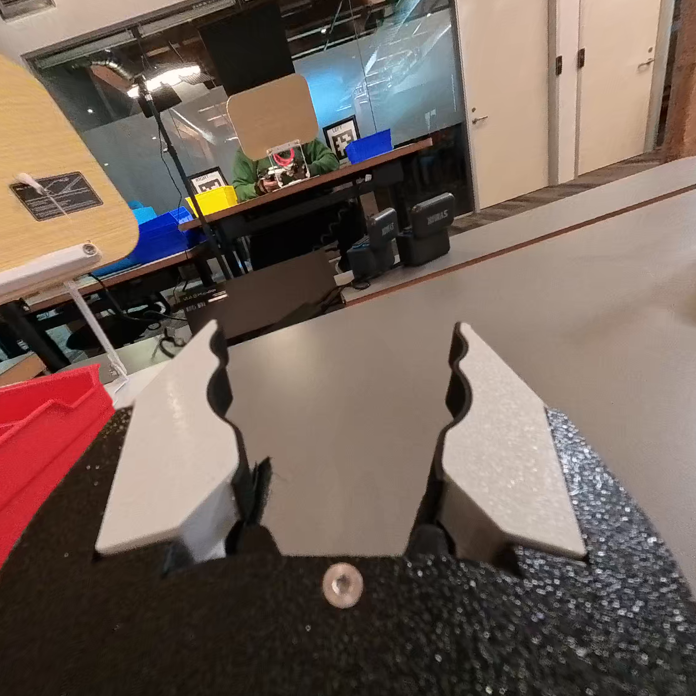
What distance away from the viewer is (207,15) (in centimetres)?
291.9

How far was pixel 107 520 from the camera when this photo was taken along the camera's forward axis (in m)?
0.060

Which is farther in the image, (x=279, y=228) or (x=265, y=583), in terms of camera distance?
(x=279, y=228)

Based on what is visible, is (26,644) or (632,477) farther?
(632,477)

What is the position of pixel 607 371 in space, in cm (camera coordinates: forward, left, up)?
(22.6, -17.0, -1.5)

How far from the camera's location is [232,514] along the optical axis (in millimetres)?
70

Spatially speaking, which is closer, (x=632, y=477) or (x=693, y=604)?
(x=693, y=604)

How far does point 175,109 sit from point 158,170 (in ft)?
1.883

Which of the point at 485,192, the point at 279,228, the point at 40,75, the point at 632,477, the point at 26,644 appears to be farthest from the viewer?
the point at 485,192

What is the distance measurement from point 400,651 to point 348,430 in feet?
0.666

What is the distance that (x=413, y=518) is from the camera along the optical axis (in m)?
0.173

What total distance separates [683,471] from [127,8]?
4.298 meters

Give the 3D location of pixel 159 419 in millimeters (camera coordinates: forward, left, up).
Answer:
(81, 47, -17)

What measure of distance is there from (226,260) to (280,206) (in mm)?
507

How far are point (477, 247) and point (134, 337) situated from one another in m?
2.341

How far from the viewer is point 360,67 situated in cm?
325.0

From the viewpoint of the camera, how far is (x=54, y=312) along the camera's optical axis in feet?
6.053

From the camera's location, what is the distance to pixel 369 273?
0.536 meters

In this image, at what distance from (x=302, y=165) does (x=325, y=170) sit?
13.67 inches

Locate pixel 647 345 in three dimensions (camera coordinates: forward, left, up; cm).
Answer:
(23.7, -20.5, 0.2)

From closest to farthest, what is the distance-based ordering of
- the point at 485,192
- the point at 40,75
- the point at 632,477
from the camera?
the point at 632,477
the point at 40,75
the point at 485,192

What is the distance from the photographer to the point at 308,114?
1.425m

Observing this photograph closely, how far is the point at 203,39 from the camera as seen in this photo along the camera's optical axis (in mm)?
1167
